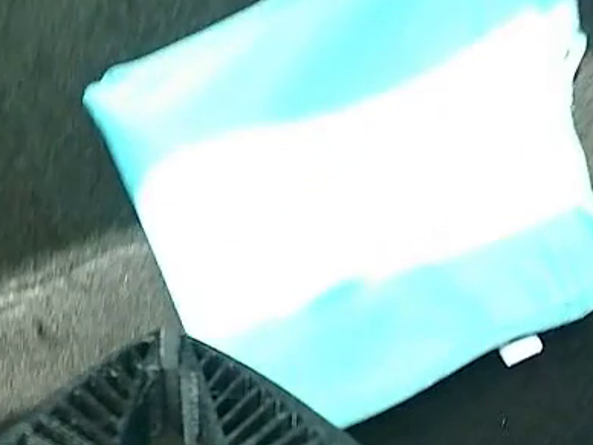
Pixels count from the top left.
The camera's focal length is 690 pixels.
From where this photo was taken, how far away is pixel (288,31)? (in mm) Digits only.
262
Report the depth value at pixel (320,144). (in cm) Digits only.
26.6
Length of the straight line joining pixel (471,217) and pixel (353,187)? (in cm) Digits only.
4.7
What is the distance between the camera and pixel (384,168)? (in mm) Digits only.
270
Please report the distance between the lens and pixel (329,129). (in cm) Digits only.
26.6
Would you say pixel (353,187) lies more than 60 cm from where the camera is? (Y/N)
N.
